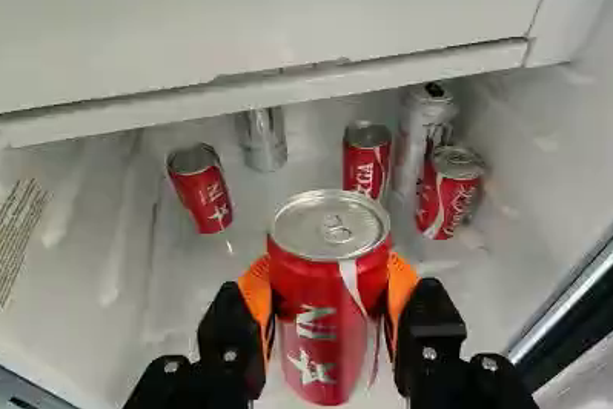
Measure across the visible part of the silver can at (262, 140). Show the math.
Real size: about 6.3 cm
Edge pixels: (238, 143), (284, 138)
Size in pixels = sqrt((284 - 238)^2 + (143 - 138)^2) = 46 px
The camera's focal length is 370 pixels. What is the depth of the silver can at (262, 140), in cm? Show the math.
Depth = focal length * real size / size in pixels = 370 * 6.3 / 46 = 50.7 cm
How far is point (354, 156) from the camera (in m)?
0.42
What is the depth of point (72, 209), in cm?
29.3
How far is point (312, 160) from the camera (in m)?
0.57
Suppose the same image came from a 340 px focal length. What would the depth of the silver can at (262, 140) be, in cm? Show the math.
Depth = focal length * real size / size in pixels = 340 * 6.3 / 46 = 46.6 cm
